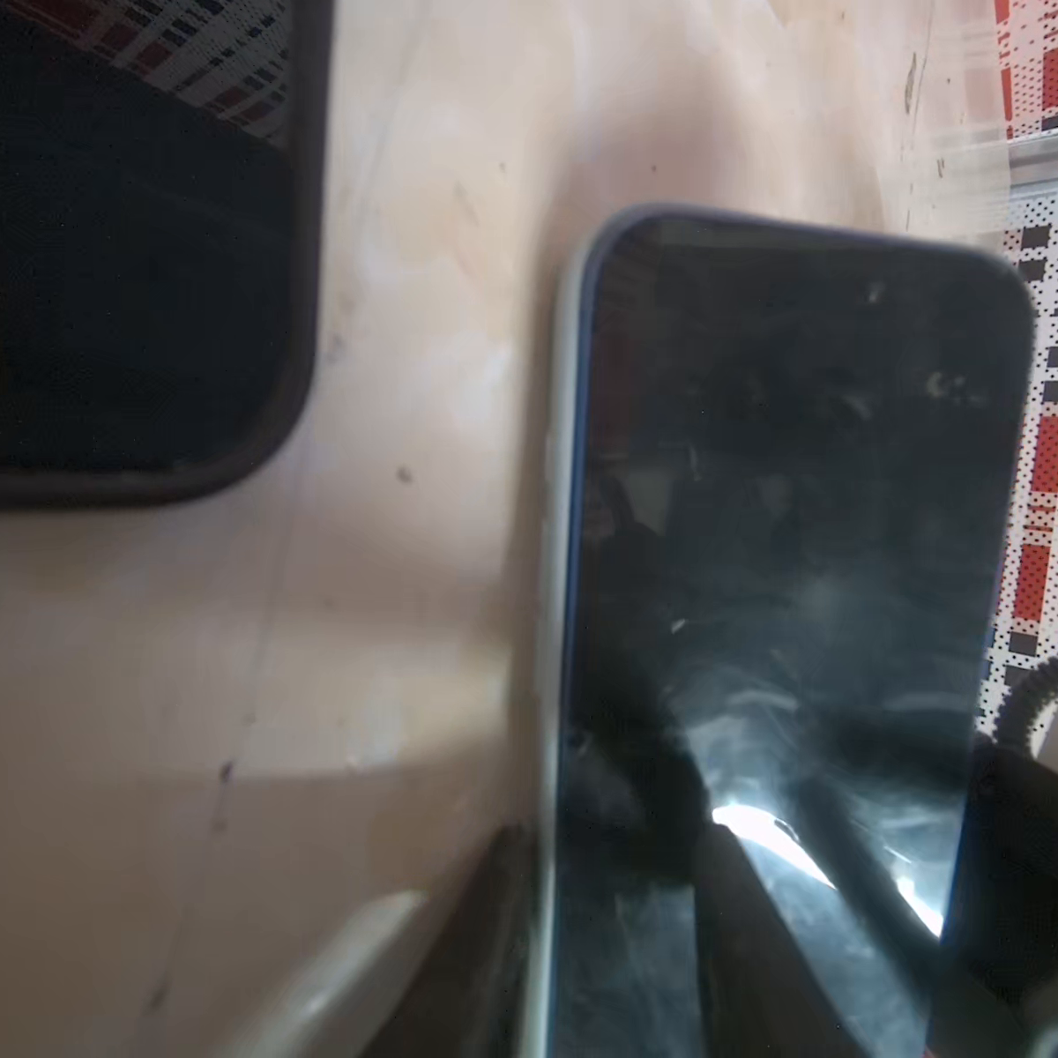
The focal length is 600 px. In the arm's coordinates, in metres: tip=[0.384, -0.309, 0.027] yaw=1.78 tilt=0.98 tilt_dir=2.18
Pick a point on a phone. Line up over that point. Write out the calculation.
Phone: pixel (791, 376)
Where the gripper would land: (607, 867)
Gap right in the image: about 0.016 m
Gap up in the image: about 0.071 m
Image right, in the arm's axes = (cos(yaw), sin(yaw)) = (cos(1.78), sin(1.78)) = (-0.208, 0.978)
Image up, in the arm's axes = (-sin(yaw), cos(yaw)) = (-0.978, -0.208)
Move = gap right * image right + gap up * image up = 0.016 * (-0.208, 0.978) + 0.071 * (-0.978, -0.208) = (-0.073, 0.001) m
New position = tip + move = (0.384, -0.309) + (-0.073, 0.001) = (0.311, -0.308) m
Distance to move = sqrt((-0.073)^2 + 0.001^2) = 0.073 m
Lined up before moving (within 0.02 m)? 0.073 >= 0.02, so no
